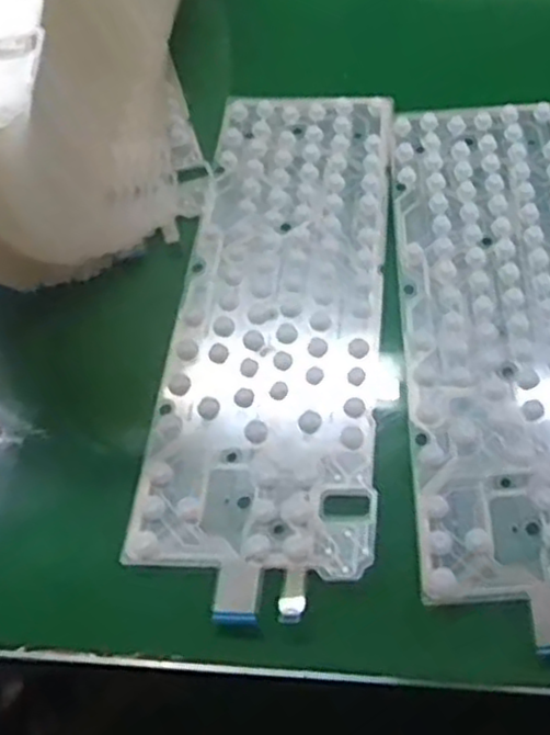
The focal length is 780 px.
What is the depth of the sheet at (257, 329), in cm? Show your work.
Edge pixels: (267, 97), (246, 624)
Real size ≈ 31.7 cm
Apparent size = √((267 − 246)² + (624 − 97)²) = 527 px
Distance = focal length × real size ÷ apparent size = 780 × 31.7 ÷ 527 = 46.9 cm
